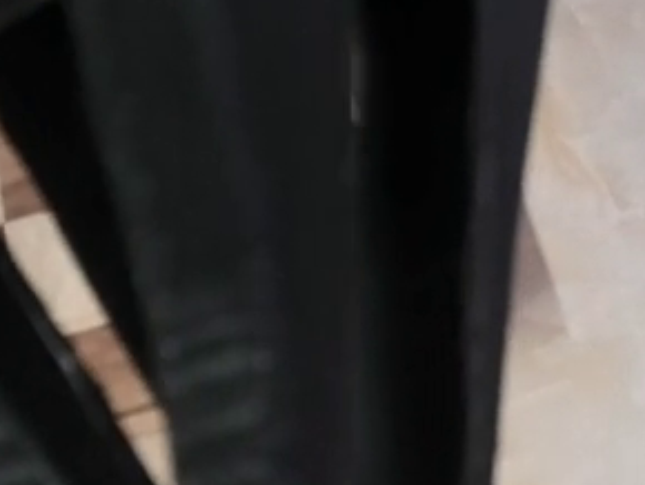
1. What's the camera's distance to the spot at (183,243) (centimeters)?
About 6.6 cm
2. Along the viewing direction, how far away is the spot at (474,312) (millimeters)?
About 88 mm
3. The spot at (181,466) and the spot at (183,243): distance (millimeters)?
About 16 mm
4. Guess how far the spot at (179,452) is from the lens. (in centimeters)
About 7.3 cm
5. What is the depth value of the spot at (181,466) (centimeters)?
About 7.4 cm
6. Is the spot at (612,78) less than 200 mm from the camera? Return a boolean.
False
